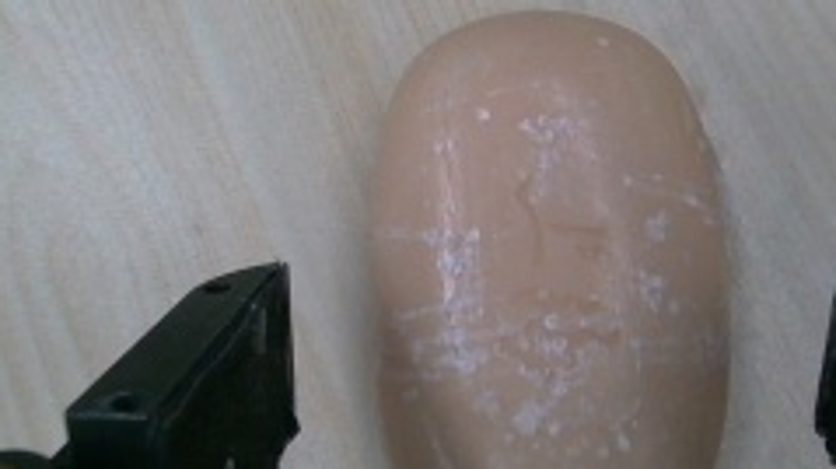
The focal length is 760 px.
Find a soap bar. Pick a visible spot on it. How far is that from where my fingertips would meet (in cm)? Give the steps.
Where the fingertips would meet: at (541, 295), depth ≈ 11.2 cm
Soap bar: at (550, 260), depth ≈ 11.6 cm
Ahead = object depth − fingertip depth = 11.6 − 11.2 = 0.4 cm
Right of the fingertips ≈ 0.2 cm
Down from the fingertips ≈ -0.5 cm
Straight-line distance = √(ahead² + right² + down²) = √(0.4² + 0.2² + (-0.5)²) = 0.7 cm
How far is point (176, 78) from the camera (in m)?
0.14
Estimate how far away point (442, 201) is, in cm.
11.8
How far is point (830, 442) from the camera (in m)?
0.09
